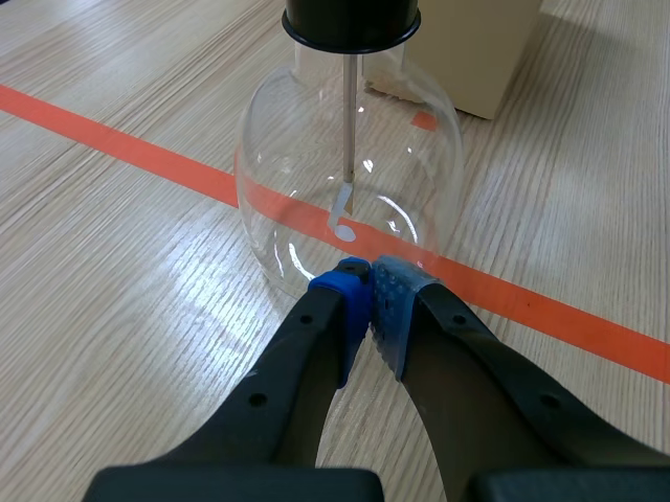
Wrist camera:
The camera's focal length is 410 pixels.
Question: Going by depth from the camera, is the small foil leaf at pixel (340, 204) the nearer one relative to point (116, 363)? Return a boolean.
Answer: False

Question: distance from camera to point (515, 169)? Answer in a sentence.
Answer: In this image, the depth of point (515, 169) is roughly 24.5 cm.

Question: Depth of point (156, 365) from the viewer? Answer in a sentence.
Answer: Measured from the camera, point (156, 365) is 17.6 cm away.

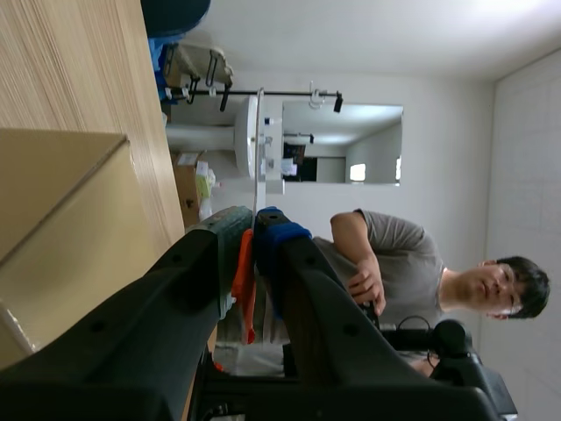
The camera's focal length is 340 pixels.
Question: Going by depth from the camera, is the tan cardboard box at pixel (53, 228) the nearer one relative to point (323, 23)? Return a boolean.
Answer: True

Question: distance from camera to point (524, 34)? Answer in a sentence.
Answer: In this image, the depth of point (524, 34) is roughly 172.7 cm.

Question: Depth of point (502, 76) from the viewer? Answer in a sentence.
Answer: Measured from the camera, point (502, 76) is 225.6 cm away.

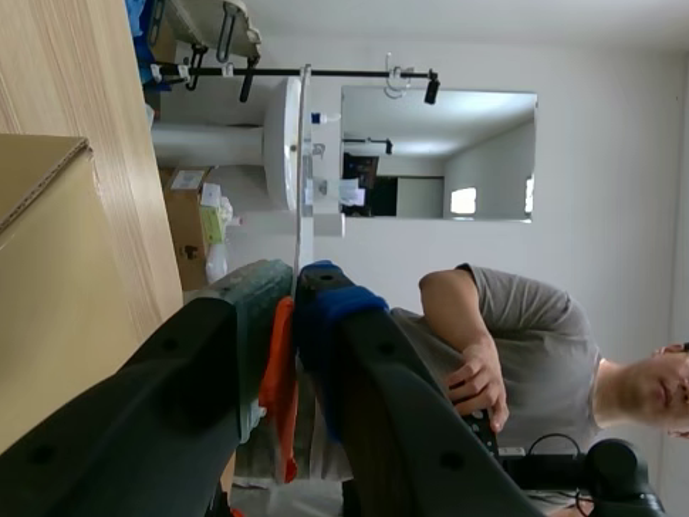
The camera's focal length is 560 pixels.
Question: Going by depth from the camera, is the person at pixel (523, 338) the nearer one relative to point (441, 141)? Return a boolean.
Answer: True

Question: distance from camera to point (578, 259)? Answer in a sentence.
Answer: In this image, the depth of point (578, 259) is roughly 243.2 cm.

Question: Depth of point (445, 171) from the viewer? Answer in a sentence.
Answer: Measured from the camera, point (445, 171) is 273.5 cm away.

